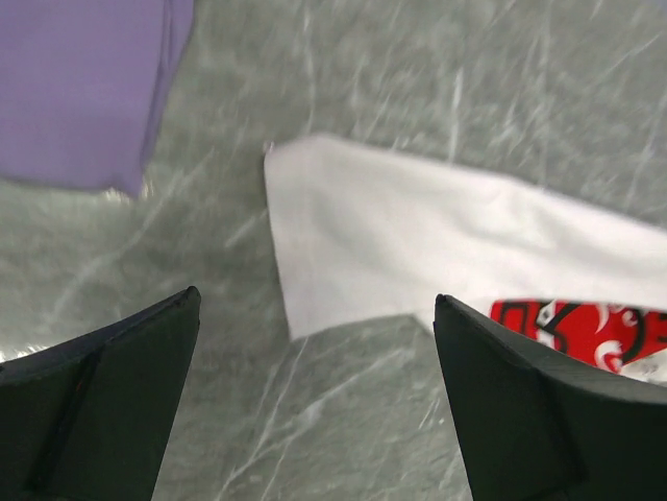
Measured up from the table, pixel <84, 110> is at 3 centimetres.
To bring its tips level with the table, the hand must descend 12 centimetres.
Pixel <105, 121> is 3 centimetres above the table.
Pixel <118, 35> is 3 centimetres above the table.
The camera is 25 centimetres above the table.
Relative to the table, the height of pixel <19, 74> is 3 centimetres.
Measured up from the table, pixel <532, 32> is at 0 centimetres.
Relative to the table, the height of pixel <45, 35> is 4 centimetres.
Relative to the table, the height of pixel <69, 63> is 3 centimetres.
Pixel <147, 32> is 3 centimetres above the table.
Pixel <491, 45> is 0 centimetres above the table.
